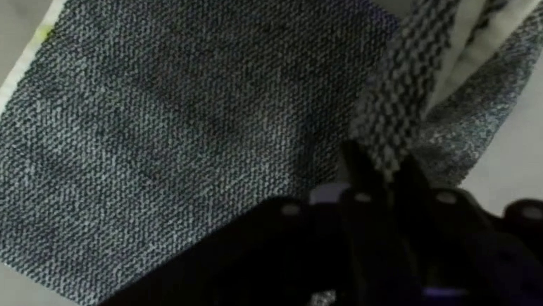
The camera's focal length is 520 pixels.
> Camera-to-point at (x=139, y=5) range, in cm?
29.1 centimetres
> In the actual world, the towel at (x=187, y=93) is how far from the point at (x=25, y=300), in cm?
16.1 centimetres
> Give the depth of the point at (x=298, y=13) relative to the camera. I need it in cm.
29.2 centimetres
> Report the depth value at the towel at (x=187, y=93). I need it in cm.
29.4 centimetres
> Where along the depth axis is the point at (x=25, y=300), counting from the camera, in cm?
32.3 centimetres
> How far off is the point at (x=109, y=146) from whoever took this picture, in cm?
29.9 centimetres
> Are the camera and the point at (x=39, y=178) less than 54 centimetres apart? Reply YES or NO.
YES
